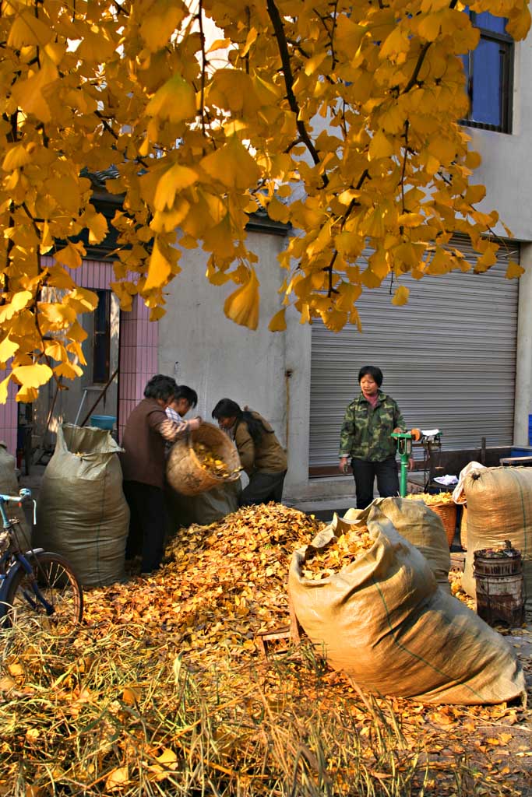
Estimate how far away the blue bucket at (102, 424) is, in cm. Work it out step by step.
Edges: (89, 419), (116, 424)
Actual size ≈ 25.3 cm
Apparent size = √((116 - 89)² + (424 - 419)²) = 27 px
Focal length ≈ 770 px
Depth = focal length × actual size / apparent size = 770 × 25.3 / 27 = 721.5 cm
